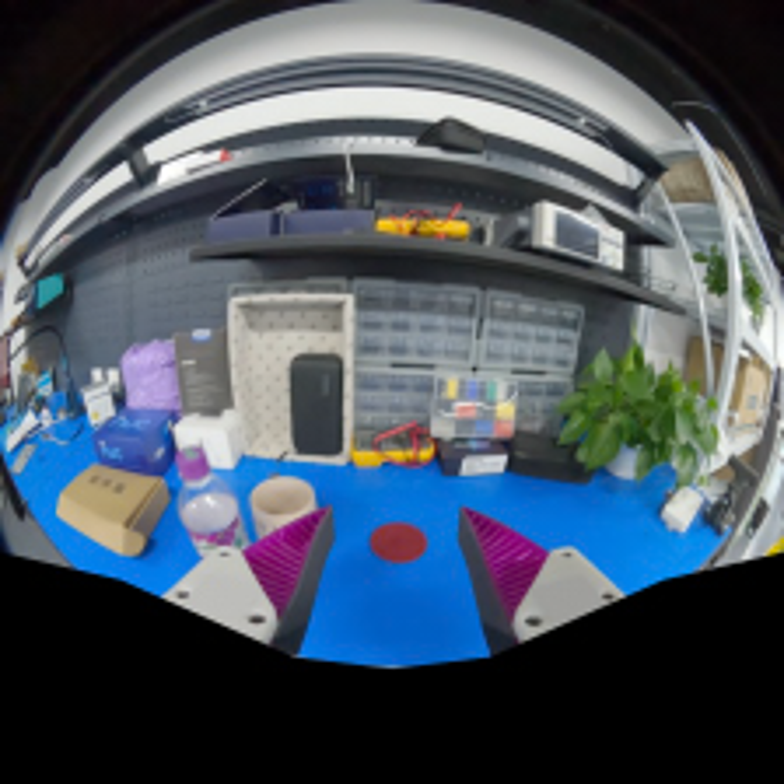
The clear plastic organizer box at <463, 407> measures 123 millimeters across.
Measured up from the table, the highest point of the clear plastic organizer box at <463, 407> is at 175 millimeters.
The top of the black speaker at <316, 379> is 225 millimeters above the table.
